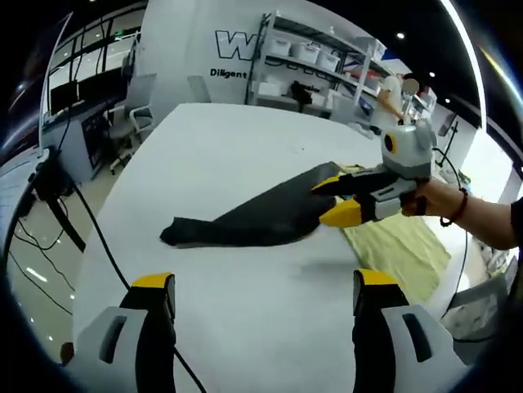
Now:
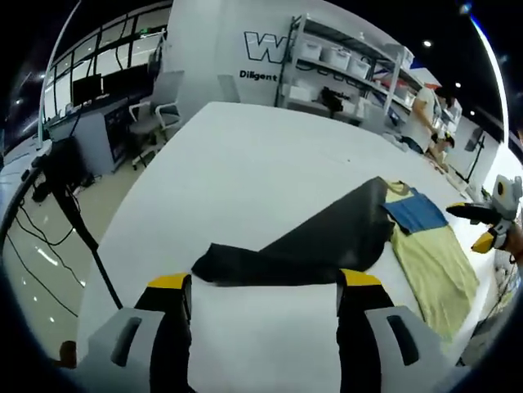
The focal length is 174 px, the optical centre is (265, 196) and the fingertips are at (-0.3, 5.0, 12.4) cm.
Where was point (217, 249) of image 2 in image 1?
[179, 221]
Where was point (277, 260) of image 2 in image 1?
[227, 228]
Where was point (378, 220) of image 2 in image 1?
[322, 197]
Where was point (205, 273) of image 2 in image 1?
[170, 240]
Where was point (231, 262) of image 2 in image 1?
[189, 229]
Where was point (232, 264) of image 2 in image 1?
[190, 230]
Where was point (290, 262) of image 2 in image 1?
[236, 228]
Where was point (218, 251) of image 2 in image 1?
[180, 223]
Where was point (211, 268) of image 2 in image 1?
[174, 234]
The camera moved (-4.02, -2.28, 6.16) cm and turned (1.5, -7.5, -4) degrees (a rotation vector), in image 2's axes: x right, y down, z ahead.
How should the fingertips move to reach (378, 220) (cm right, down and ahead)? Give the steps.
Same point in image 1: (322, 197)
Lens distortion: too large to triangulate
Estimated depth: about 25.3 cm
Right of the camera: about 19.7 cm
Down from the camera: about 4.2 cm
From the fingertips = (right, down, depth) - fingertips = (19.7, 4.2, 25.3) - (-0.3, 5.0, 12.4) = (20.0, -0.8, 12.9) cm
Would closing now pinch that exact spot? no
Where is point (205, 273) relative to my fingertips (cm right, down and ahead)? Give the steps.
Same point in image 1: (170, 240)
Lens distortion: too large to triangulate
Estimated depth: about 15.1 cm
Right of the camera: about -5.9 cm
Down from the camera: about 7.6 cm
From the fingertips = (right, down, depth) - fingertips = (-5.9, 7.6, 15.1) - (-0.3, 5.0, 12.4) = (-5.6, 2.6, 2.7) cm
Would closing now pinch that exact spot? no
